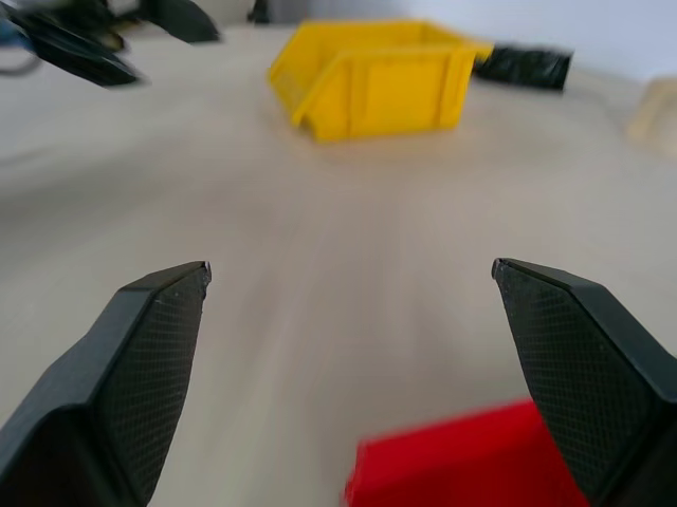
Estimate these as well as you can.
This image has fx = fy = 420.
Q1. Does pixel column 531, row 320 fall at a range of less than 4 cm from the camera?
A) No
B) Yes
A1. A)

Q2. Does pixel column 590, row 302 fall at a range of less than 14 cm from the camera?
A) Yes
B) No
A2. A)

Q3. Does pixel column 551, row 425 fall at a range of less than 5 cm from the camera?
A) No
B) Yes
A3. A)

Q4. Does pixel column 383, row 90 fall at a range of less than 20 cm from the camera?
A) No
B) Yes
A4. A)

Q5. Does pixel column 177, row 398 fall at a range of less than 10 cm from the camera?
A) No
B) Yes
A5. B)

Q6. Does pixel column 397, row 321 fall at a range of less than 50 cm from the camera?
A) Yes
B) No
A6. A)

